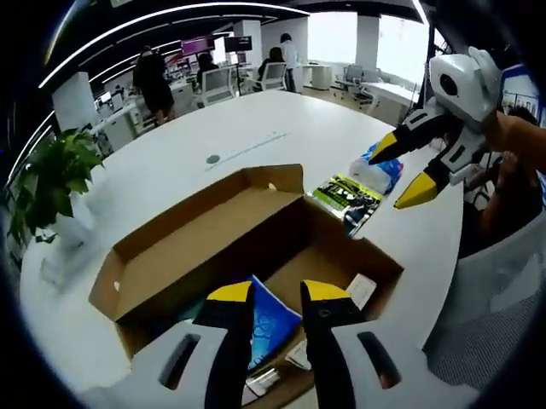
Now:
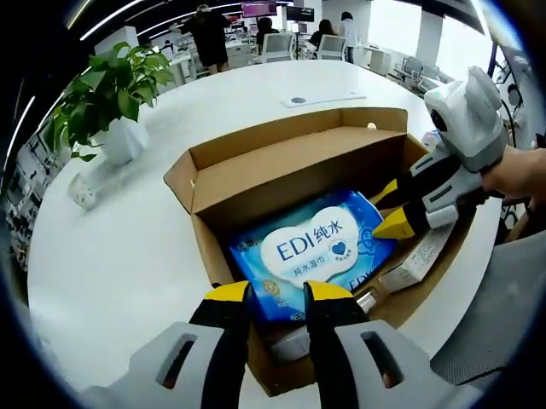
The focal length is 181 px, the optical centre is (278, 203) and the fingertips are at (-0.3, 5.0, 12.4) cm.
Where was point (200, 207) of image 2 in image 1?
[121, 313]
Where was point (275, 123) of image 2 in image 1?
[184, 202]
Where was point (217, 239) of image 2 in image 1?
[145, 331]
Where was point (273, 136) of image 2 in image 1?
[188, 214]
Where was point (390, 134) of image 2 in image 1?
[287, 198]
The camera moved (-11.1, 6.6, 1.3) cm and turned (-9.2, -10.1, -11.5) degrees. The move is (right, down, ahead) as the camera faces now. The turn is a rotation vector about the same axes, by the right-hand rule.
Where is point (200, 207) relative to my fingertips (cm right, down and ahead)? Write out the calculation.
Same point in image 1: (121, 313)
Lens distortion: too large to triangulate
Depth ~ 14.5 cm
Right of the camera ~ -6.8 cm
Down from the camera ~ 0.3 cm
From the fingertips = (right, down, depth) - fingertips = (-6.8, 0.3, 14.5) - (-0.3, 5.0, 12.4) = (-6.5, -4.7, 2.1) cm
Between the fingers? no
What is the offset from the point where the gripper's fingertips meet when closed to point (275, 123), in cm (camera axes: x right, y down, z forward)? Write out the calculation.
Same point in image 1: (184, 202)
Lens distortion: too large to triangulate
Depth ~ 28.2 cm
Right of the camera ~ -0.6 cm
Down from the camera ~ -13.5 cm
From the fingertips = (right, down, depth) - fingertips = (-0.6, -13.5, 28.2) - (-0.3, 5.0, 12.4) = (-0.3, -18.5, 15.8) cm
Between the fingers? no
